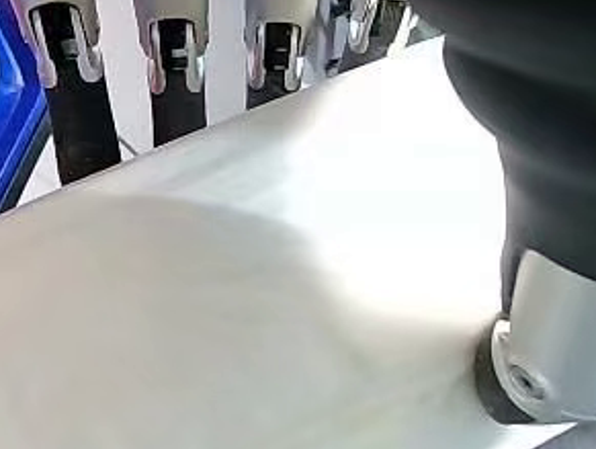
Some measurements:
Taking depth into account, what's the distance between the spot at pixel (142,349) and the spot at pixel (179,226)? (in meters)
That's roughly 0.026m.
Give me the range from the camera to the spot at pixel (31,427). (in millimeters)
Roughly 110mm.
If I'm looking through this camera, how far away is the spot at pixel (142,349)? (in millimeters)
That's 116mm.
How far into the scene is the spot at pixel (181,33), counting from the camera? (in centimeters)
14.3cm.
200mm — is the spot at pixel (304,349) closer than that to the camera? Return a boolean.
true
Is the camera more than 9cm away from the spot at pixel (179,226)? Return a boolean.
true
